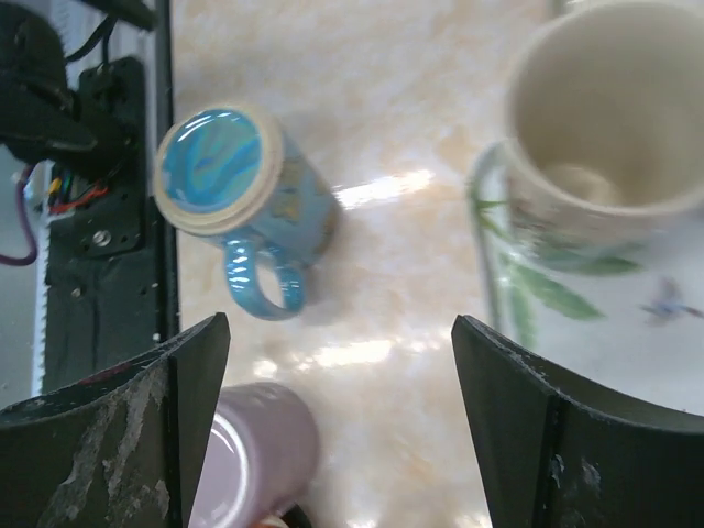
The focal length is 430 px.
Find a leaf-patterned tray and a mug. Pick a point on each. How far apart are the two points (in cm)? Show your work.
Leaf-patterned tray: pixel (619, 319), depth ≈ 27.0 cm
Mug: pixel (235, 184), depth ≈ 23.6 cm
Gap across the image ≈ 24.6 cm
Depth gap = 27.0 - 23.6 = 3.4 cm
Distance = √(gap across the image² + depth gap²) = √(24.6² + 3.4²) = 24.8 cm
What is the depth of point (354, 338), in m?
0.317
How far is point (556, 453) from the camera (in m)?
0.078
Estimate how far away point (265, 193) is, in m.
0.232
